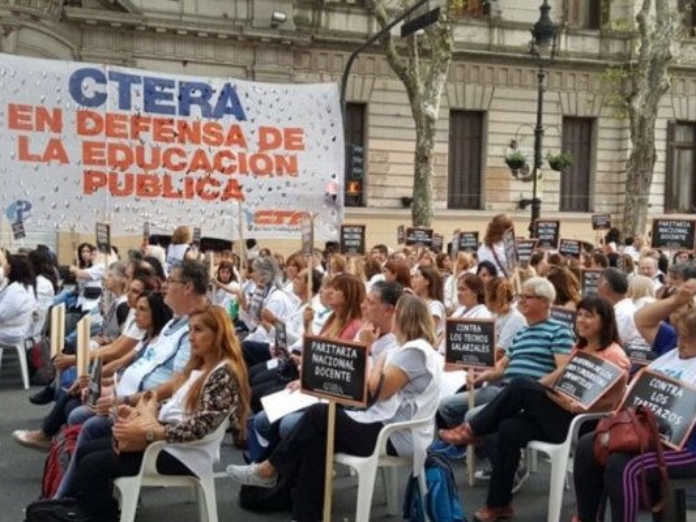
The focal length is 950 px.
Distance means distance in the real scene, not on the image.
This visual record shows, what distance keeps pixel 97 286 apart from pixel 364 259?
12.7 feet

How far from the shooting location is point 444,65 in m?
22.5

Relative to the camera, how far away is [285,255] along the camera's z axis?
2579cm

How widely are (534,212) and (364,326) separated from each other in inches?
796

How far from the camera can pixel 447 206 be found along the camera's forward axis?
28.9 meters

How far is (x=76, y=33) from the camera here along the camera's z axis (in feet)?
79.7

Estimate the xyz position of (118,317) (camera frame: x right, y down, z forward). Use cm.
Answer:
(-206, 51, 844)

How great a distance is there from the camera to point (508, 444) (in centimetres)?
594

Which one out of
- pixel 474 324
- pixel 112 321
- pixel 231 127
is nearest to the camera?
pixel 474 324

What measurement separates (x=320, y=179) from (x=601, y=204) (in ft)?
59.5

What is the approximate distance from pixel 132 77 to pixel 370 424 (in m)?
8.93

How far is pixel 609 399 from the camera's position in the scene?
5.89 m

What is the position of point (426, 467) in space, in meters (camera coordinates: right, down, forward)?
(0.47, 1.25, 5.73)

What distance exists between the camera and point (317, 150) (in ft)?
48.9

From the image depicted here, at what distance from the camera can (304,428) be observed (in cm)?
561

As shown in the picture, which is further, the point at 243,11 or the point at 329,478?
the point at 243,11

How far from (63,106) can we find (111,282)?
4712 millimetres

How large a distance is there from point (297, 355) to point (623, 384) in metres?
2.83

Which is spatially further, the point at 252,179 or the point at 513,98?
the point at 513,98

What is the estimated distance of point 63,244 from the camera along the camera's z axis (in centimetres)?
2373

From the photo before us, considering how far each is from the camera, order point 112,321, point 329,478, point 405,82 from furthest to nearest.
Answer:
1. point 405,82
2. point 112,321
3. point 329,478

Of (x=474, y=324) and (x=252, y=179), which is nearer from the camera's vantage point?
(x=474, y=324)

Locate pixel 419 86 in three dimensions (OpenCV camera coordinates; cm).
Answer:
(175, -426, 2315)
